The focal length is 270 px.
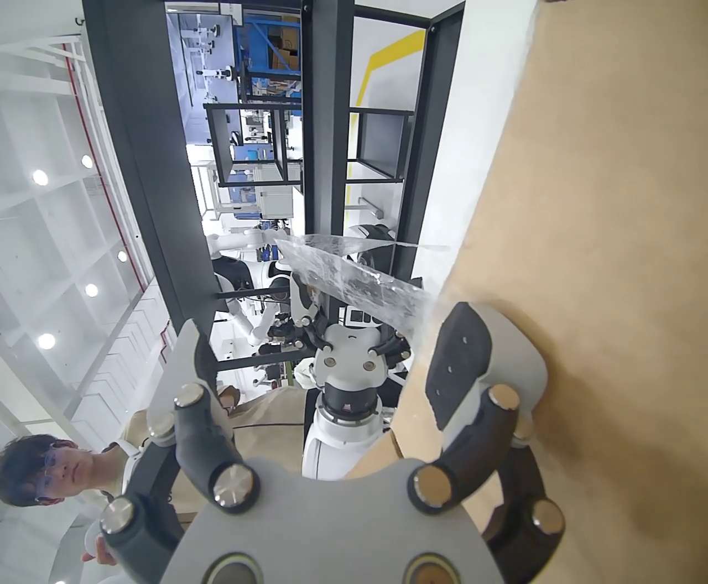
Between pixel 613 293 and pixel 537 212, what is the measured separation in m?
0.031

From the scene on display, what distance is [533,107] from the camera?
7.7cm

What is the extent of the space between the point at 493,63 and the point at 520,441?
338 mm

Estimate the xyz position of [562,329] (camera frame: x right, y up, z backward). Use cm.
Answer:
(6.6, -1.2, -8.0)

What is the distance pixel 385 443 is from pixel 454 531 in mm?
186

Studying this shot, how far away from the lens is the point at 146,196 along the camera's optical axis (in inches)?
16.75

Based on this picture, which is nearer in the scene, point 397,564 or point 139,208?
point 397,564

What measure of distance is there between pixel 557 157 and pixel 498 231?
30mm

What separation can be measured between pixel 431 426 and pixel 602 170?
0.149m

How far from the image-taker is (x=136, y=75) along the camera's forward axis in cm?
39.6

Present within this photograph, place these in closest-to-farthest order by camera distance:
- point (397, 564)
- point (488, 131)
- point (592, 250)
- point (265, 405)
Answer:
point (397, 564) < point (592, 250) < point (488, 131) < point (265, 405)

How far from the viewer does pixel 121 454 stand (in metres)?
0.761

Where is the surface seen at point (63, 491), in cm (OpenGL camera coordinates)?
(-76.1, -53.0, -64.0)

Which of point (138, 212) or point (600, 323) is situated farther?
point (138, 212)

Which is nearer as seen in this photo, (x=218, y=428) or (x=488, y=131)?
(x=218, y=428)

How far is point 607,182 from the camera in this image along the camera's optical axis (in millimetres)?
63

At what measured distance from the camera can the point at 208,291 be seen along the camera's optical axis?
28.72 inches

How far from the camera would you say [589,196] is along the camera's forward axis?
0.067 meters

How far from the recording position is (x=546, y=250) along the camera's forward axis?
8.1 centimetres

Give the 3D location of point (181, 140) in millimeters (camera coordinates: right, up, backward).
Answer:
(-389, 353, -598)

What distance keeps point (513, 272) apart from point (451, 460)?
0.215 feet

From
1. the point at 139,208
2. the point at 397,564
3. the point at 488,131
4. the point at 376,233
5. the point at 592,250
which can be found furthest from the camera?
the point at 376,233

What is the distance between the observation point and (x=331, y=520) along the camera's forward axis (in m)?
0.053
